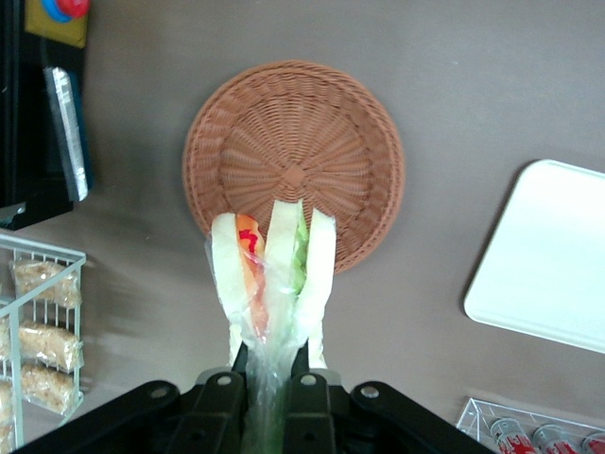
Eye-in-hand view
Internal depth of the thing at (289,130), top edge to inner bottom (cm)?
4.5

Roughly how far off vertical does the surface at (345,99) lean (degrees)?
27

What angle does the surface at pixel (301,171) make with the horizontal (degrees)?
2

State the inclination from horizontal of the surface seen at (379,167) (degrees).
55

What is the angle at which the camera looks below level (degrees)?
72

